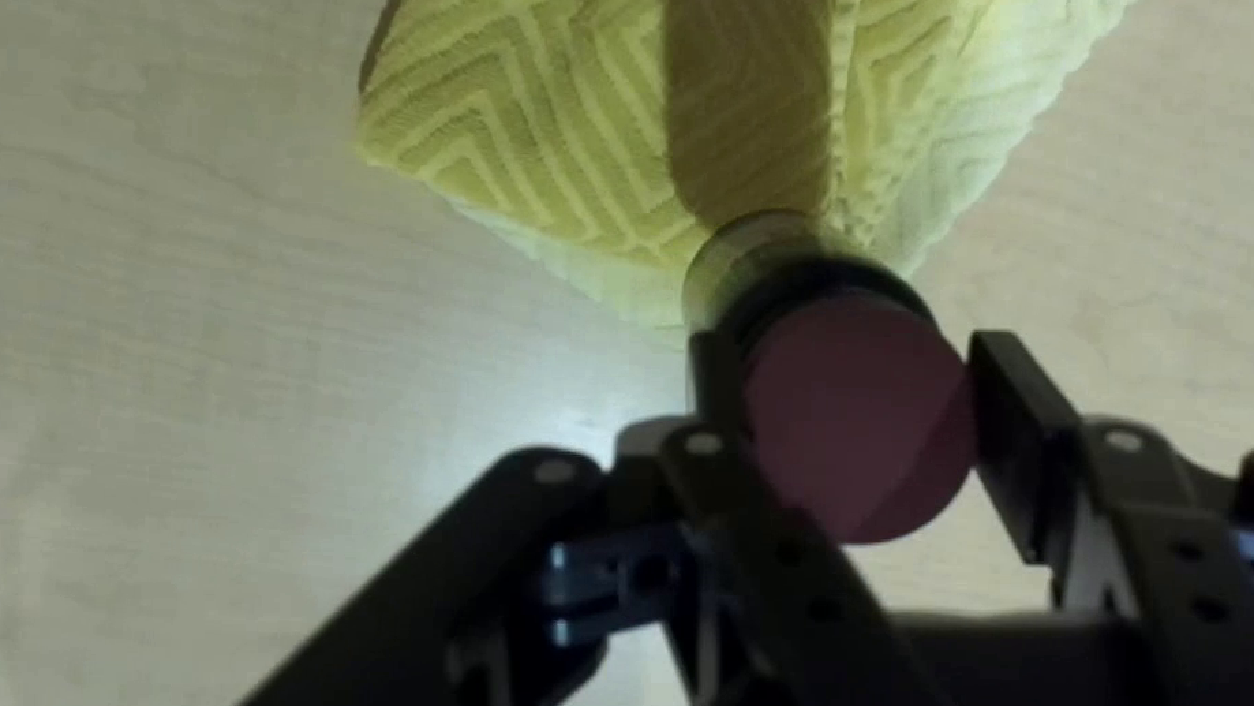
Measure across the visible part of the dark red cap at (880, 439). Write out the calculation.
Physical span ≈ 4.1 cm
Edge pixels: (784, 314), (937, 513)
Span in pixels = sqrt((937 - 784)^2 + (513 - 314)^2) = 251 px
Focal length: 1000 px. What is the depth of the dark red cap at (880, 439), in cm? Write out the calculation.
Distance = focal length * physical span / span in pixels = 1000 * 4.1 / 251 = 16.3 cm
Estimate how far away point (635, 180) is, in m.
0.286
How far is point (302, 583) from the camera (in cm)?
37.4
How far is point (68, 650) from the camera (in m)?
0.372
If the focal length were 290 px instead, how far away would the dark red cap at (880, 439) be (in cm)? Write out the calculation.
Distance = focal length * physical span / span in pixels = 290 * 4.1 / 251 = 4.7 cm
